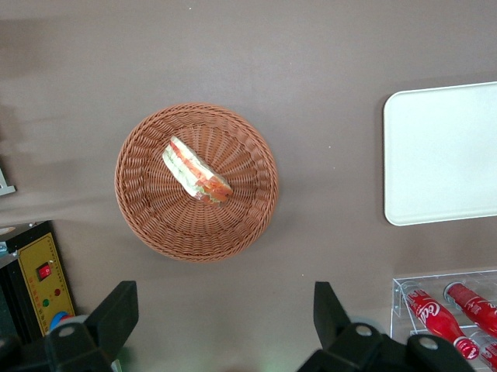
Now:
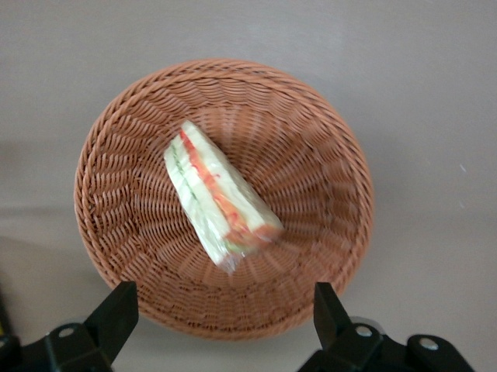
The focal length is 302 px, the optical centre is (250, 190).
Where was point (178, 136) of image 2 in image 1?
[168, 145]
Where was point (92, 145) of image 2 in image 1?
[124, 153]
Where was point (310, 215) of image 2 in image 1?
[248, 183]
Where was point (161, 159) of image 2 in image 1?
[161, 159]
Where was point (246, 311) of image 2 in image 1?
[218, 244]
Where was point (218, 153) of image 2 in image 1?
[191, 150]
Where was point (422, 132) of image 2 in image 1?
[303, 129]
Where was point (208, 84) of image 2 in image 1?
[182, 115]
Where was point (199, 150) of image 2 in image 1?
[180, 149]
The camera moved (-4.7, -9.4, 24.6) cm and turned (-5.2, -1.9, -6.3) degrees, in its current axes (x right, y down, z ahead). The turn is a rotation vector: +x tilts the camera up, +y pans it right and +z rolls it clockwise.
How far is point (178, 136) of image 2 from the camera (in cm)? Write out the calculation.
In image 1: (168, 145)
Lens distortion: small
Corrected for the turn = (168, 145) rotated by (5.2, 1.9, 6.3) degrees = (184, 109)
Parallax in y = 109 − 136 = -27 px
Pixels from centre = 109 − 190 = -81 px
Depth = (focal length × move down − pixels from centre × move ahead) / parallax = (302 × (-9.4) − (-81) × 24.6) / (-27) = (-2838.8 − (-1992.6)) / (-27) = -846.2 / (-27) = 31.3 cm
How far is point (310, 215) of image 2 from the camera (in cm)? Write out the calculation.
In image 1: (248, 183)
Lens distortion: small
Corrected for the turn = (248, 183) rotated by (5.2, 1.9, 6.3) degrees = (260, 156)
Parallax in y = 156 − 215 = -59 px
Pixels from centre = 156 − 190 = -34 px
Depth = (focal length × move down − pixels from centre × move ahead) / parallax = (302 × (-9.4) − (-34) × 24.6) / (-59) = (-2838.8 − (-836.4)) / (-59) = -2002.4 / (-59) = 33.9 cm
